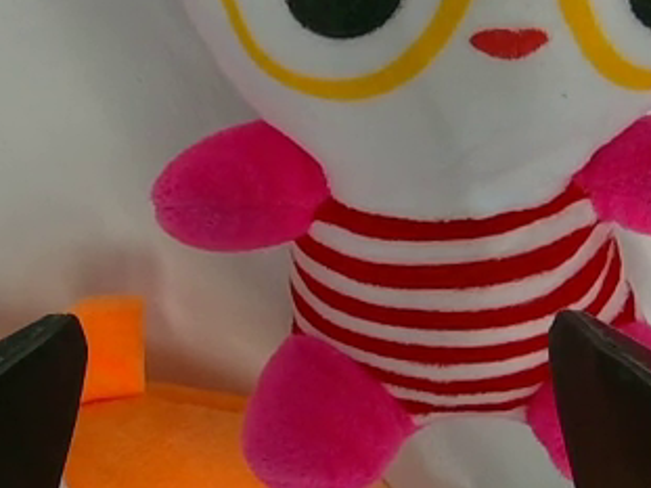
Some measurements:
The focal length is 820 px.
The surface at x=306, y=189 nearer to the lens than the surface at x=637, y=28? Answer: no
The surface at x=428, y=401 nearer to the lens than the surface at x=107, y=233? Answer: yes
The surface at x=465, y=116 nearer to the lens than the surface at x=386, y=260? Answer: yes
What depth would a depth sensor at the camera report for the surface at x=400, y=254, in centimeters? Tell me briefly. Answer: 18cm from the camera.
The surface at x=428, y=401 from the surface at x=400, y=254, distance, in centimeters? Answer in a sentence. Answer: My estimate is 5cm.
distance from the surface at x=637, y=28 to the surface at x=306, y=189, in centimeters? Tell me briefly. Answer: Close to 8cm.
